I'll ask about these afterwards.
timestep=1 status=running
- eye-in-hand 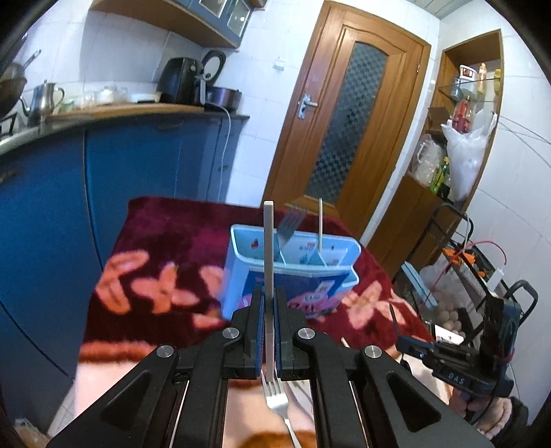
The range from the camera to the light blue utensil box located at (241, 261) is 21.0 centimetres.
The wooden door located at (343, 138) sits 131.1 centimetres from the camera.
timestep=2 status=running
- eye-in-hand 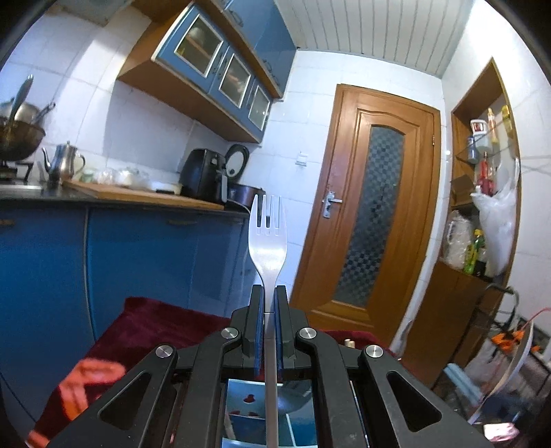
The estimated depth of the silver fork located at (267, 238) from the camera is 13.4 centimetres.
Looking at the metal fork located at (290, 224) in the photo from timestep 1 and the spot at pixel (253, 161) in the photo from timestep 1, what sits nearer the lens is the metal fork located at (290, 224) in the photo from timestep 1.
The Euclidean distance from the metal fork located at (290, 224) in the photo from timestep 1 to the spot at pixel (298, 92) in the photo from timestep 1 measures 135.6 centimetres.
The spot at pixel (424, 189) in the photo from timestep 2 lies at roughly 115.8 centimetres from the camera.
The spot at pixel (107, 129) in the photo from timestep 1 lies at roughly 38.4 centimetres from the camera.
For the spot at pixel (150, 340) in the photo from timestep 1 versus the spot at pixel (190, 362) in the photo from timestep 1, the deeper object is the spot at pixel (150, 340) in the photo from timestep 1.
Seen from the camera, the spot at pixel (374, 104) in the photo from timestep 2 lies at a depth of 121.8 centimetres.
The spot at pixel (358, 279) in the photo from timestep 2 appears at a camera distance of 134.3 centimetres.
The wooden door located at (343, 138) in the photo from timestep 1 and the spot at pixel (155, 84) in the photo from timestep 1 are 130.5 centimetres apart.
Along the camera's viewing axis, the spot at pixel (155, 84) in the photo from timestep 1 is 91.6 centimetres out.
